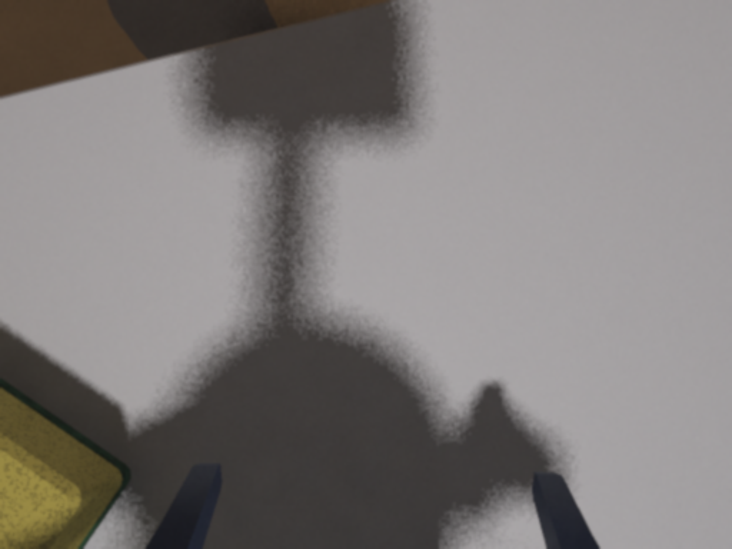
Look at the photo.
**Question:** What is the depth value of the point at (359, 372)? Round it. Answer in a sentence.
**Answer:** The camera is 0.18 metres from the point at (359, 372).

**Question:** What's the camera's distance to the point at (310, 10)? Round it. Answer in a sentence.
**Answer:** The point at (310, 10) sits about 0.35 metres away.

**Question:** For this image, determine the depth of the point at (411, 242). Round it. Tell me briefly.
**Answer:** Close to 0.18 metres.

**Question:** What's the distance to the point at (719, 278) from the camera position? Round it. Tell me briefly.
**Answer:** Maybe 0.18 metres.

**Question:** The point at (326, 392) closer than 0.07 metres to the lens? Return a boolean.
**Answer:** false

**Question:** Estimate the camera's range to the point at (85, 399). Round it. Tell me briefly.
**Answer:** 0.17 metres, roughly.

**Question:** What is the distance between the camera and the point at (339, 435)? Round it. Tell me briefly.
**Answer:** 0.17 metres from the camera.

